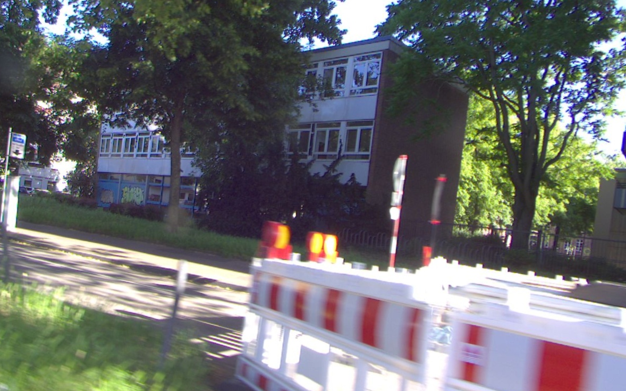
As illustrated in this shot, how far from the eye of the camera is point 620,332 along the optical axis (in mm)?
2261

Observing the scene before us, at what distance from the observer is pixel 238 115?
62.4 ft

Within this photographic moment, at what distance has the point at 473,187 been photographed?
47385 mm

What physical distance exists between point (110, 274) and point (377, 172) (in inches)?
848

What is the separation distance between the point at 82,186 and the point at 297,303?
52000 millimetres

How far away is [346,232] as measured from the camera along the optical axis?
92.3 ft

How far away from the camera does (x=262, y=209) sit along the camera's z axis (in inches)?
1008

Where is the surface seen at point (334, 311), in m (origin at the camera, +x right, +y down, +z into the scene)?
(0.13, 0.69, 3.24)

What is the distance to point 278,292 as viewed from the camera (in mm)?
3927

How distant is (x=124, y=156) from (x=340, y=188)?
27.6 metres

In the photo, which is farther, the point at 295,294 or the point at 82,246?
the point at 82,246

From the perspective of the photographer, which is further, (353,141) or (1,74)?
(353,141)

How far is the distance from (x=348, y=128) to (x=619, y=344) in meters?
30.2

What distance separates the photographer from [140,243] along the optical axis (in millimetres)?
17082

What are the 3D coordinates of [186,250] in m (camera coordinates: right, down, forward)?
(-4.03, 1.68, 16.29)

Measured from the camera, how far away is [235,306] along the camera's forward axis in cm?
906

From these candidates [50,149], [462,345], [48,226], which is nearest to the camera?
[462,345]

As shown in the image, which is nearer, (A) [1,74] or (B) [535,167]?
(A) [1,74]

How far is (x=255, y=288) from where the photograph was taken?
4.09m

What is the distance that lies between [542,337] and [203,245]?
48.2 ft

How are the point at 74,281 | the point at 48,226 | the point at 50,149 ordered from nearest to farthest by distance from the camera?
the point at 74,281 < the point at 48,226 < the point at 50,149

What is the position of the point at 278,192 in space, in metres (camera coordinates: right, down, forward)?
(-1.69, -0.14, 25.00)

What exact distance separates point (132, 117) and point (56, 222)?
17.4 ft
